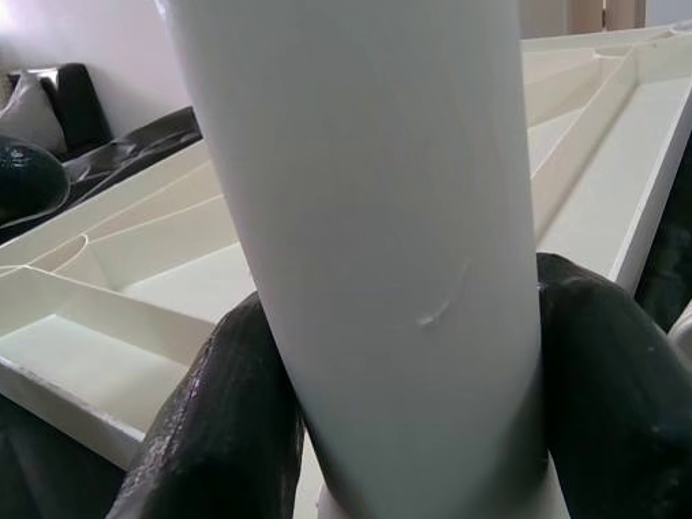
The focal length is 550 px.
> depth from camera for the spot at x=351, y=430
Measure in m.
0.067
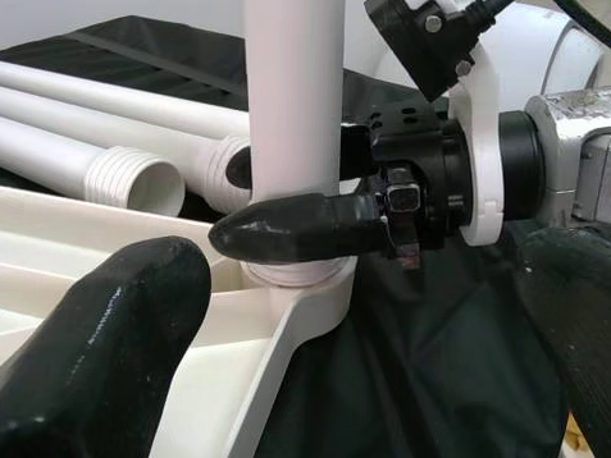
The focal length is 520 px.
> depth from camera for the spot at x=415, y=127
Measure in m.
0.228
